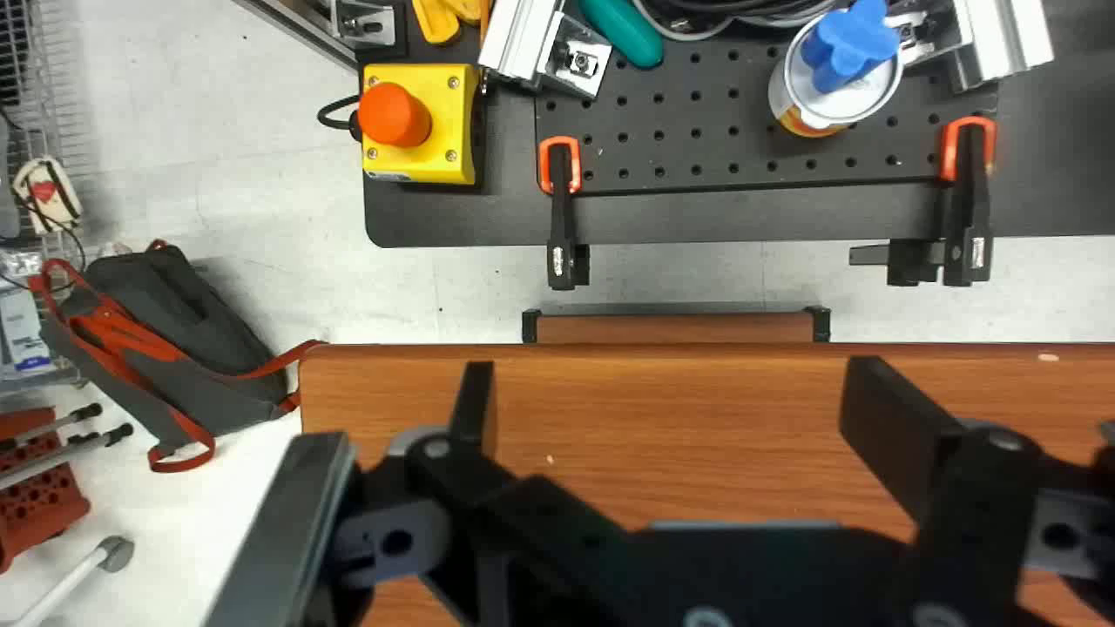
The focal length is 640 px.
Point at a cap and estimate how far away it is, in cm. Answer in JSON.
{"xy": [393, 114], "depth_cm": 41.2}
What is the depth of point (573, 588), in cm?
7.8
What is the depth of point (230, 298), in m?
1.25
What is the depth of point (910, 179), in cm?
43.4
